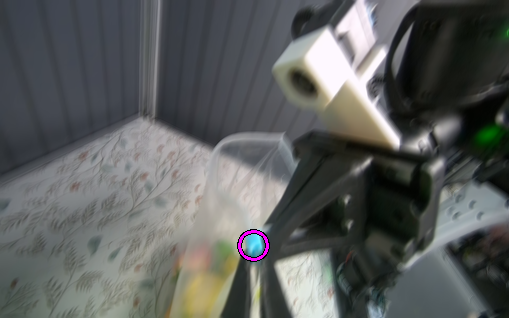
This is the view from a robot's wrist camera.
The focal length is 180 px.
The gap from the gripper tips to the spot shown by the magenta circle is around 1 cm.
